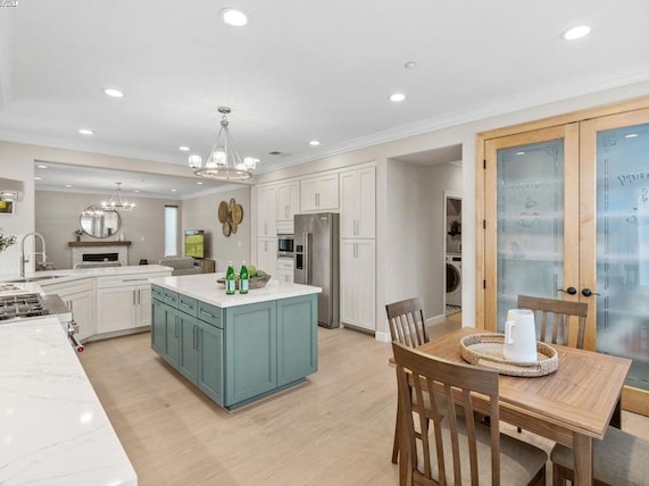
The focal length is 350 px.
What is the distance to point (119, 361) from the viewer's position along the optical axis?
3.83m

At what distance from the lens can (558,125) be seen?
296cm

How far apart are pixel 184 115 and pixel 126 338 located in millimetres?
2945

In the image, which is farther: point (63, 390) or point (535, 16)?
point (535, 16)

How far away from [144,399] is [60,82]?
274cm

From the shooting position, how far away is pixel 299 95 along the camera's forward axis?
10.8 ft

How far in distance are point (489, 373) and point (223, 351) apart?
202 centimetres

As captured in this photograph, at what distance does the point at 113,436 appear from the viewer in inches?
30.0

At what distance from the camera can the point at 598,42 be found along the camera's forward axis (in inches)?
90.0

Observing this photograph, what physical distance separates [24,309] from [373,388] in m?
2.55

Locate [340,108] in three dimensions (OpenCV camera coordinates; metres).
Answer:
(0.17, -1.38, 3.59)

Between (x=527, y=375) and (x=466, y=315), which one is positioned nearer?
(x=527, y=375)

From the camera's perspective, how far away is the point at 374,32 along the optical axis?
2250mm

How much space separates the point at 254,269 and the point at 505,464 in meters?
2.38

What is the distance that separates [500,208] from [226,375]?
9.44ft

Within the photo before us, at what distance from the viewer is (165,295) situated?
3489 mm

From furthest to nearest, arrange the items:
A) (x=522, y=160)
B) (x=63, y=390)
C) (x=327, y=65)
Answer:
(x=522, y=160), (x=327, y=65), (x=63, y=390)

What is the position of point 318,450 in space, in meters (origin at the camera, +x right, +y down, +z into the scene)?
(-0.03, 1.34, 2.26)

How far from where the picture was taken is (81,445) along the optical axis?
72cm

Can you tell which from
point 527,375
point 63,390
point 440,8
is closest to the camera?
point 63,390

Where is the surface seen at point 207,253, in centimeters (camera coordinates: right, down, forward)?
(-310, 29, 946)

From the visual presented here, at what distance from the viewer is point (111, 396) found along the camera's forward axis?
303 centimetres

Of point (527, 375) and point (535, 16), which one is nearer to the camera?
point (527, 375)
